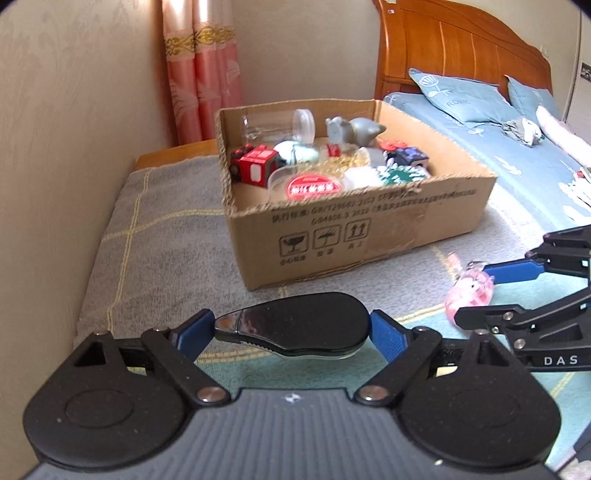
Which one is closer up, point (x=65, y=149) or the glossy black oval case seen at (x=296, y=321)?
The glossy black oval case seen at (x=296, y=321).

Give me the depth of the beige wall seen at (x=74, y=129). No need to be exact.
Roughly 0.21 m.

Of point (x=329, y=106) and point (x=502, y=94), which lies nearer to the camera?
Point (x=329, y=106).

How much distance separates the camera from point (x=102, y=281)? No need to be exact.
Roughly 0.22 m.

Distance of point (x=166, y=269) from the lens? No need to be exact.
Roughly 0.23 m.

